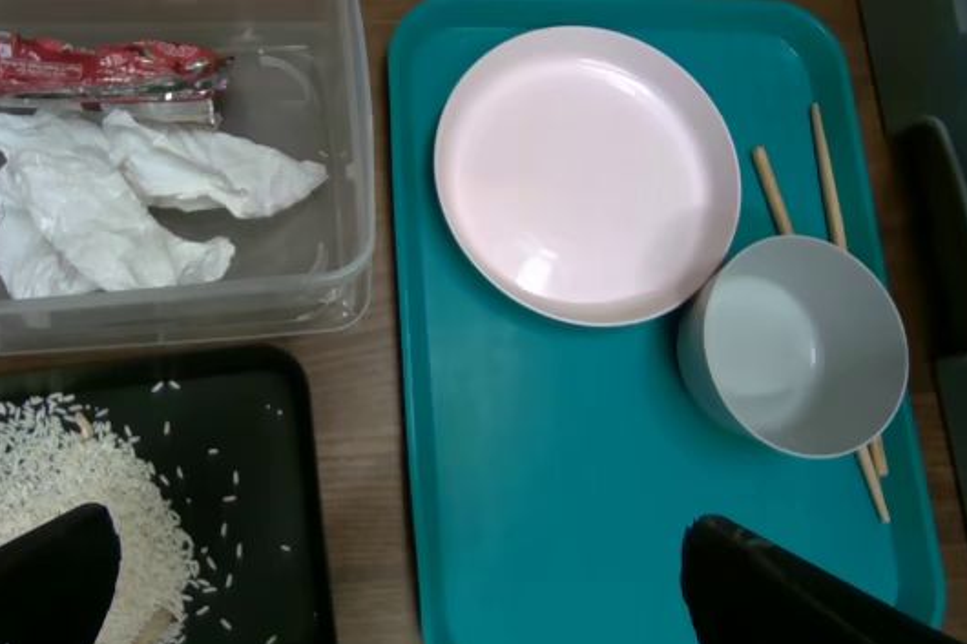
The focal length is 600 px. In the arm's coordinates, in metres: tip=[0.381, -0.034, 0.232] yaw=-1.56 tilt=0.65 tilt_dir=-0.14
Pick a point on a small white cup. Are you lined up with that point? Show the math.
Small white cup: at (792, 345)
Going straight down, the gripper lands at: (351, 466)
Gap right in the image ≈ 0.268 m
Gap up in the image ≈ 0.073 m
Image right, in the arm's axes = (cos(yaw), sin(yaw)) = (cos(-1.56), sin(-1.56)) = (0.011, -1.000)
Image up, in the arm's axes = (-sin(yaw), cos(yaw)) = (1.000, 0.011)
Move = gap right · image right + gap up · image up = 0.268 · (0.011, -1.000) + 0.073 · (1.000, 0.011) = (0.076, -0.267) m
Goal = tip + move = (0.381, -0.034) + (0.076, -0.267) = (0.457, -0.301) m
Distance to move = √(0.076² + (-0.267)²) = 0.278 m
Lined up (within 0.02 m)? 0.278 ≥ 0.02, so no
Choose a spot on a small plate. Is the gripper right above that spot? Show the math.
Small plate: at (586, 159)
Going straight down, the gripper lands at: (351, 466)
Gap right in the image ≈ 0.141 m
Gap up in the image ≈ 0.187 m
Image right, in the arm's axes = (cos(yaw), sin(yaw)) = (cos(-1.56), sin(-1.56)) = (0.011, -1.000)
Image up, in the arm's axes = (-sin(yaw), cos(yaw)) = (1.000, 0.011)
Move = gap right · image right + gap up · image up = 0.141 · (0.011, -1.000) + 0.187 · (1.000, 0.011) = (0.189, -0.139) m
Goal = tip + move = (0.381, -0.034) + (0.189, -0.139) = (0.570, -0.173) m
Distance to move = √(0.189² + (-0.139)²) = 0.235 m
Lined up (within 0.02 m)? 0.235 ≥ 0.02, so no
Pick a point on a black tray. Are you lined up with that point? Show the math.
Black tray: at (238, 411)
Going straight down, the gripper lands at: (351, 466)
Gap right in the image ≈ -0.063 m
Gap up in the image ≈ 0.030 m
Image right, in the arm's axes = (cos(yaw), sin(yaw)) = (cos(-1.56), sin(-1.56)) = (0.011, -1.000)
Image up, in the arm's axes = (-sin(yaw), cos(yaw)) = (1.000, 0.011)
Move = gap right · image right + gap up · image up = -0.063 · (0.011, -1.000) + 0.030 · (1.000, 0.011) = (0.029, 0.063) m
Goal = tip + move = (0.381, -0.034) + (0.029, 0.063) = (0.410, 0.029) m
Distance to move = √(0.029² + 0.063²) = 0.069 m
Lined up (within 0.02 m)? 0.069 ≥ 0.02, so no
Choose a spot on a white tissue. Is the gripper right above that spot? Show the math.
White tissue: at (192, 168)
Going straight down, the gripper lands at: (351, 466)
Gap right in the image ≈ -0.085 m
Gap up in the image ≈ 0.149 m
Image right, in the arm's axes = (cos(yaw), sin(yaw)) = (cos(-1.56), sin(-1.56)) = (0.011, -1.000)
Image up, in the arm's axes = (-sin(yaw), cos(yaw)) = (1.000, 0.011)
Move = gap right · image right + gap up · image up = -0.085 · (0.011, -1.000) + 0.149 · (1.000, 0.011) = (0.148, 0.087) m
Goal = tip + move = (0.381, -0.034) + (0.148, 0.087) = (0.529, 0.053) m
Distance to move = √(0.148² + 0.087²) = 0.172 m
Lined up (within 0.02 m)? 0.172 ≥ 0.02, so no
